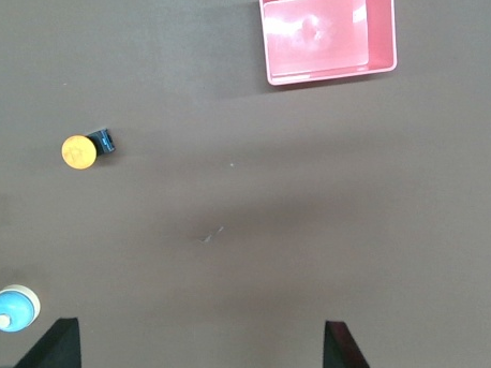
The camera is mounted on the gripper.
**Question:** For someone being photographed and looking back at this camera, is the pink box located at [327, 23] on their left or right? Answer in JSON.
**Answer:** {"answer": "left"}

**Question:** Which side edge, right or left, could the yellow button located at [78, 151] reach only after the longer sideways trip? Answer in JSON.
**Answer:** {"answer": "right"}

